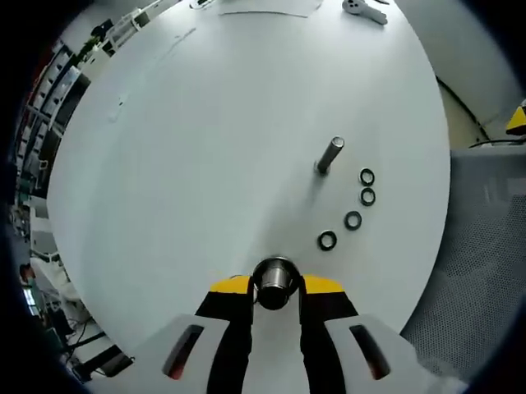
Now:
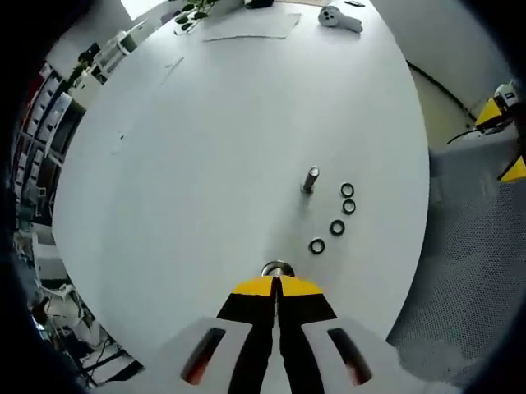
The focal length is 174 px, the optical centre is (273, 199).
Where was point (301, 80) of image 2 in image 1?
[320, 58]
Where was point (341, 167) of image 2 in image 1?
[361, 150]
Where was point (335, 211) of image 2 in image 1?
[352, 200]
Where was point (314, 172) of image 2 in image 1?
[338, 143]
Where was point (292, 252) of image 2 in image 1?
[296, 245]
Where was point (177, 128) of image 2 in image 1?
[179, 95]
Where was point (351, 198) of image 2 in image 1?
[371, 187]
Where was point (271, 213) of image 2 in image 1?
[276, 194]
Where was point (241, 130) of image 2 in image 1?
[249, 98]
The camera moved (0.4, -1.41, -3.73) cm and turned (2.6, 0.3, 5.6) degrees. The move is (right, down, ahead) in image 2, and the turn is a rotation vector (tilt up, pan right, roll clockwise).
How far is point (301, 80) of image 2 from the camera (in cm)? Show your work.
Same point in image 1: (320, 58)
Lens distortion: too large to triangulate
Estimated depth ≈ 24.5 cm
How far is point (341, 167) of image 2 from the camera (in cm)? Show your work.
Same point in image 1: (361, 150)
Lens distortion: too large to triangulate
Estimated depth ≈ 21.3 cm
